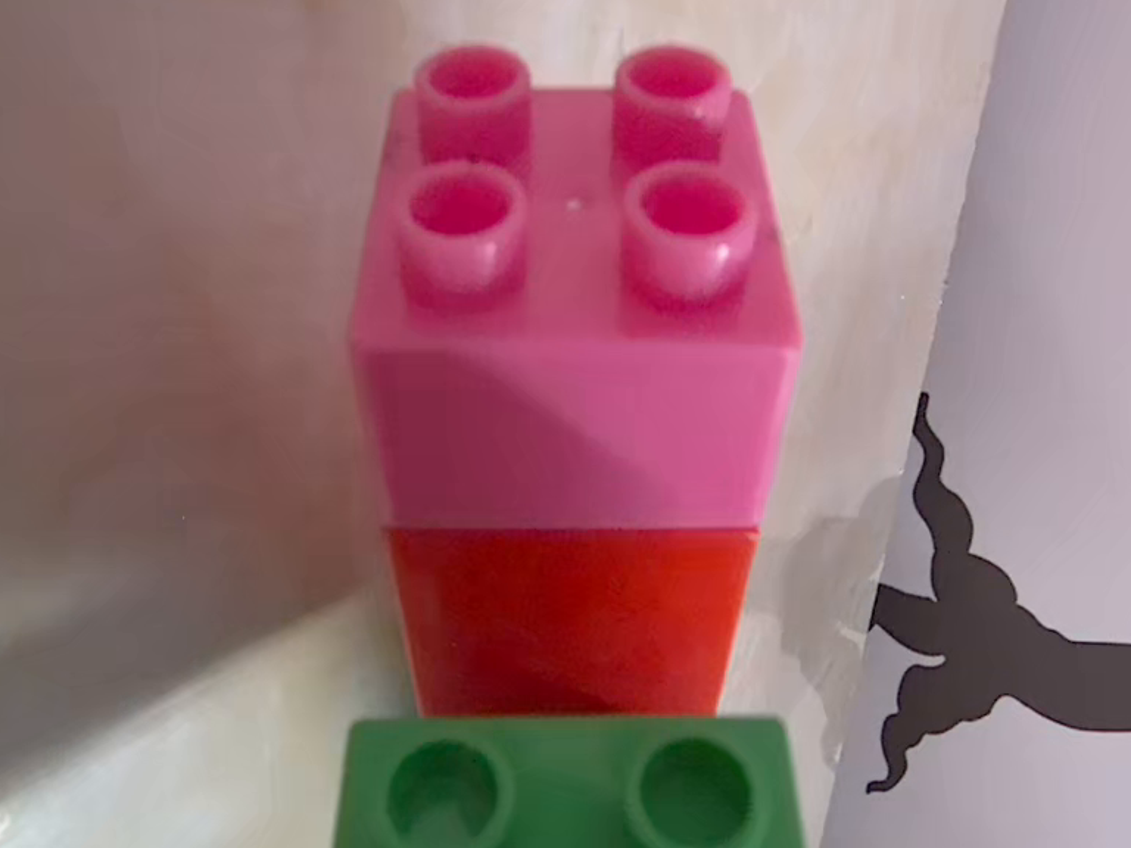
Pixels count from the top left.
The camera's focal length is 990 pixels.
Could you tell me whether the pink brick at (575, 306) would fit into a gap 5 centimetres wide? -> Yes.
How far is the pink brick at (575, 306) located from the red plastic brick at (545, 619)? [centimetres] No need to be exact. -> About 3 centimetres.
Tell me the distance from the viewpoint to the pink brick at (575, 306). [centimetres] No need to be exact. -> About 7 centimetres.
